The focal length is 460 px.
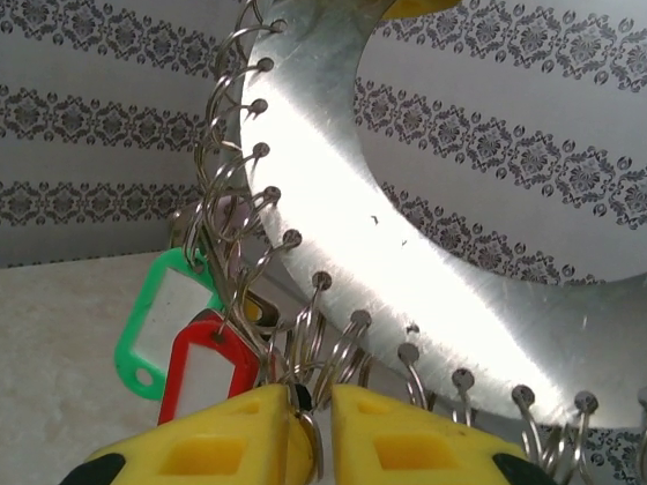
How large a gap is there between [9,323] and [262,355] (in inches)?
21.30

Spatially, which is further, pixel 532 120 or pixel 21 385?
pixel 532 120

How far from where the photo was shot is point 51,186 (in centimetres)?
67.0

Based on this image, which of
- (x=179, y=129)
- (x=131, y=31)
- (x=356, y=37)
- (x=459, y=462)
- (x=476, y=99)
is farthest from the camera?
(x=179, y=129)

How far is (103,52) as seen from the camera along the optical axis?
64.0 cm

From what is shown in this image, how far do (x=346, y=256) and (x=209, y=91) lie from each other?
779 mm

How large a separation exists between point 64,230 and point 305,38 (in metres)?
0.733

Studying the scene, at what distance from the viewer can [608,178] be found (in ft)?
1.697

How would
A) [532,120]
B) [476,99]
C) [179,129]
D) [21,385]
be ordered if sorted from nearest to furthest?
[21,385] < [532,120] < [476,99] < [179,129]

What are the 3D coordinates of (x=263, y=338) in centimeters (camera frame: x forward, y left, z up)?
(10.8, 1.4, -2.3)

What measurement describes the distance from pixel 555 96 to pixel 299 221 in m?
0.552

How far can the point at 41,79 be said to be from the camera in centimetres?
59.8

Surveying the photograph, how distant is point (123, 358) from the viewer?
0.402 feet

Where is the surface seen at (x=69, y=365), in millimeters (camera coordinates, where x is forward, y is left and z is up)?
(485, 276, -134)

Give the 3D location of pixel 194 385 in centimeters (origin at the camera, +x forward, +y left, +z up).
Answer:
(11.6, 3.3, -3.6)

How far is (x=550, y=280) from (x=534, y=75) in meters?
0.251

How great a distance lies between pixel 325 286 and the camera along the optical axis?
97mm

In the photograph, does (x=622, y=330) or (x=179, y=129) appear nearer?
(x=622, y=330)

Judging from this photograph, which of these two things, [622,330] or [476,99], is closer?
[622,330]

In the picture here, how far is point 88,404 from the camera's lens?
0.445m

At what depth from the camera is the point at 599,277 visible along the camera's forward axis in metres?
0.530

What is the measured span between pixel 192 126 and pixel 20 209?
30.7 cm

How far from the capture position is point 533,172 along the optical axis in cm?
56.6
